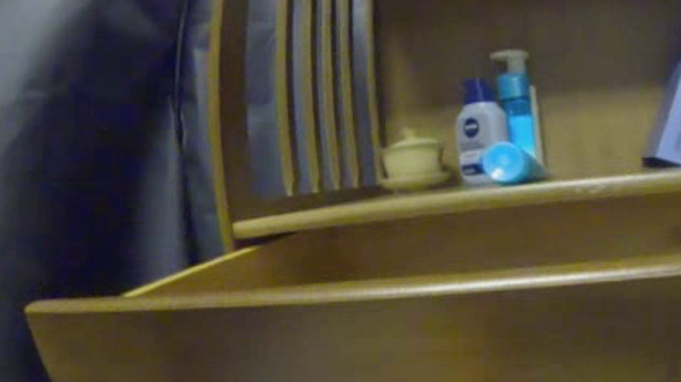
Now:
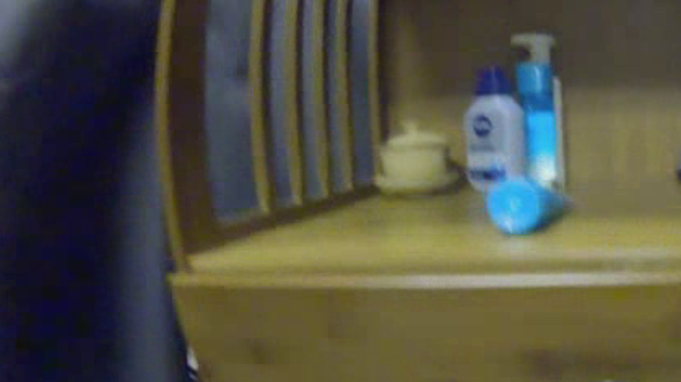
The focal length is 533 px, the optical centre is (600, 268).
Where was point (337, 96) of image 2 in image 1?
[344, 107]
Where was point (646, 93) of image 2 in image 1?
[610, 94]
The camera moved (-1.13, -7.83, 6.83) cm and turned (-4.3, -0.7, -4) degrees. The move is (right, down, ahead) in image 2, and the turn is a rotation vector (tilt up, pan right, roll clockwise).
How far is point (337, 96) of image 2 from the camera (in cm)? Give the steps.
Same point in image 1: (344, 107)
Lens distortion: too large to triangulate
Depth by eye ≈ 46.9 cm
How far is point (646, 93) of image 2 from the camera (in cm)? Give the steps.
Same point in image 1: (610, 94)
Lens distortion: too large to triangulate
Depth by eye ≈ 56.3 cm
